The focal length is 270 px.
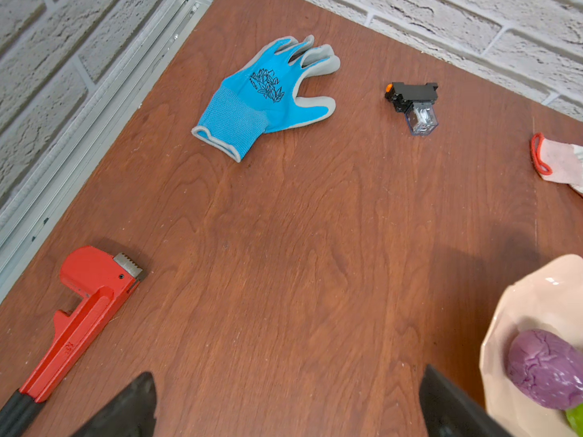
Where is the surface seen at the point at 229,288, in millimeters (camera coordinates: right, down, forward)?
(-61, 65, 267)

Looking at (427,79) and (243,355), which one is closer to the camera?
(243,355)

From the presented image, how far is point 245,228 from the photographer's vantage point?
11.46 inches

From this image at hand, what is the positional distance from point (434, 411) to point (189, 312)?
221 mm

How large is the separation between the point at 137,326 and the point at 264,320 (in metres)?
0.114

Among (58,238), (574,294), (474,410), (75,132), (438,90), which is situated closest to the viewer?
(474,410)

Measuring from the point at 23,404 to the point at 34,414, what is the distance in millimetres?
11

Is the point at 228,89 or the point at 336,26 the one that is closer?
the point at 228,89

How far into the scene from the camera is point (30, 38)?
0.872 ft

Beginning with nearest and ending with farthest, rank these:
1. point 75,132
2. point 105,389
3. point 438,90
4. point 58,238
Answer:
1. point 105,389
2. point 58,238
3. point 75,132
4. point 438,90

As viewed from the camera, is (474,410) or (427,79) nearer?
(474,410)

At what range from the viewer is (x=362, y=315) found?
10.99 inches

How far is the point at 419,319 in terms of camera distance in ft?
0.945

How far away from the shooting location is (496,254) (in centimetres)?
33.5

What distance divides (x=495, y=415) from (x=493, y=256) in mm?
167

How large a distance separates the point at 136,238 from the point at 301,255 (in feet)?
0.547

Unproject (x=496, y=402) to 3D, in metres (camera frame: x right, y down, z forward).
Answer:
(0.191, 0.160, 0.249)

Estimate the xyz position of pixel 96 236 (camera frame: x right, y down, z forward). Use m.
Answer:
(-0.190, 0.017, 0.263)

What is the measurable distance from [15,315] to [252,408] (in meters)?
0.218

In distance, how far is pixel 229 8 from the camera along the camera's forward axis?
409mm

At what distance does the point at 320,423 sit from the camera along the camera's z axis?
0.239m

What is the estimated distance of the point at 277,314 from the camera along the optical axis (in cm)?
26.5

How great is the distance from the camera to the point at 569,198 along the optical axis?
391 millimetres
